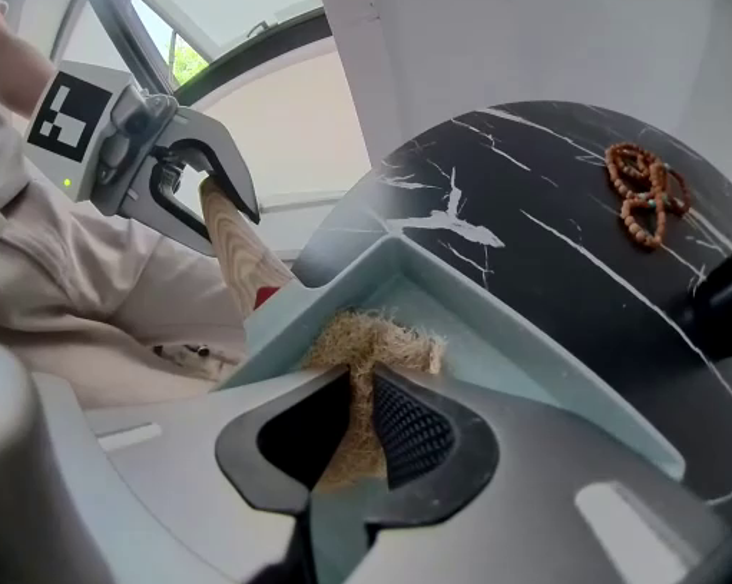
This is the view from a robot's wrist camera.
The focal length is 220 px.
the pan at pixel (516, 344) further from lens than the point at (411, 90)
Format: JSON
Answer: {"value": false}
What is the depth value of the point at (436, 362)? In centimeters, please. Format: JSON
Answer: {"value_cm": 12.0}
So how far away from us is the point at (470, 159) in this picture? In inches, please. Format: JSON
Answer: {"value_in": 6.9}
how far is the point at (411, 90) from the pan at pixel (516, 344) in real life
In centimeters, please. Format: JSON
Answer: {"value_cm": 54.7}
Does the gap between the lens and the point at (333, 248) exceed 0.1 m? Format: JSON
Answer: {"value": true}
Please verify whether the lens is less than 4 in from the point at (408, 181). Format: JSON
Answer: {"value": false}
